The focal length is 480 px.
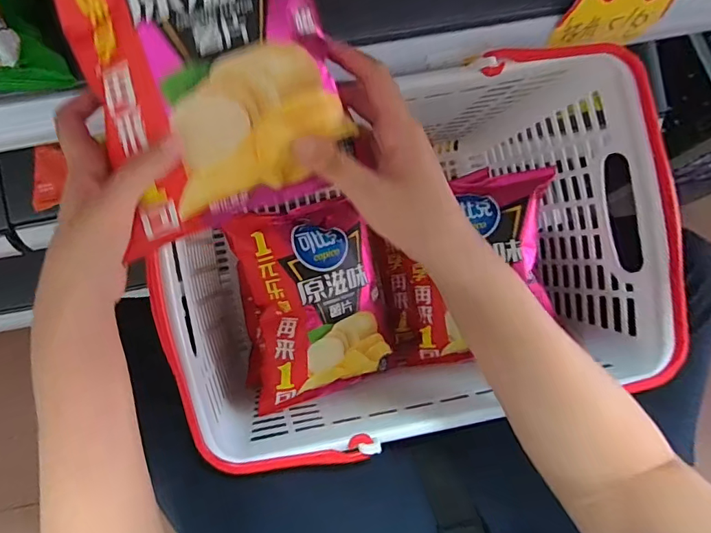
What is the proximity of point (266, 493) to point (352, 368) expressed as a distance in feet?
0.49

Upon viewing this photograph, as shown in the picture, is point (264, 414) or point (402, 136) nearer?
point (402, 136)

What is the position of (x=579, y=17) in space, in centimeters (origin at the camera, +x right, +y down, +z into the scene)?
(18.4, -21.0, 44.1)

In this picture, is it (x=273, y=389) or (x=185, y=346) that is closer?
(x=185, y=346)

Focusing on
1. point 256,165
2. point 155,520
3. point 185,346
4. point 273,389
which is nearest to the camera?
point 256,165

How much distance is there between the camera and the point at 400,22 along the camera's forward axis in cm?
43.4

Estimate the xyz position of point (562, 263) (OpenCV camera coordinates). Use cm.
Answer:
(22.1, -0.3, 57.5)

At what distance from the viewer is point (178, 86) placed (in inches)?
9.14

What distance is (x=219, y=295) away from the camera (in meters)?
0.57

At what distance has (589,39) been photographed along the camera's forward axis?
45.9 centimetres

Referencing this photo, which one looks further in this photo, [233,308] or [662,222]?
[233,308]

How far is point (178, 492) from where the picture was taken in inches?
15.45

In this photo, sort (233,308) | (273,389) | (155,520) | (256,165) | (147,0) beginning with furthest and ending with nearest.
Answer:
(233,308)
(273,389)
(155,520)
(256,165)
(147,0)

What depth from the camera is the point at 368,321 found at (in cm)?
49.7

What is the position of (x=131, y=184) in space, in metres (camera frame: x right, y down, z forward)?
(-0.120, -0.043, 0.238)

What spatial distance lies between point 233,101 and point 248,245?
0.693ft

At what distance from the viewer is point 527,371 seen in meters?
0.33

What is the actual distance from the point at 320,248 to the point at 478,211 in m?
0.17

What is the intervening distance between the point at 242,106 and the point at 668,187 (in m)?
0.39

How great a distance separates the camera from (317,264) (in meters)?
0.45

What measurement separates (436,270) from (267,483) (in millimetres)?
233

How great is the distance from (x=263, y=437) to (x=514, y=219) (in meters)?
0.32

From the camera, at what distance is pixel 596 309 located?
0.54 meters
